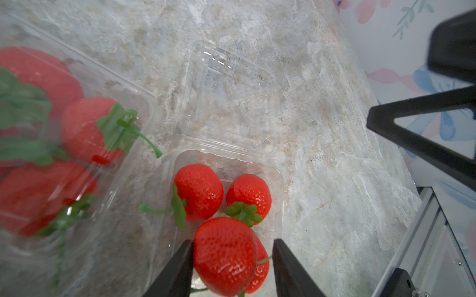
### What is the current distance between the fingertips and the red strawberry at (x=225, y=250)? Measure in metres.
0.010m

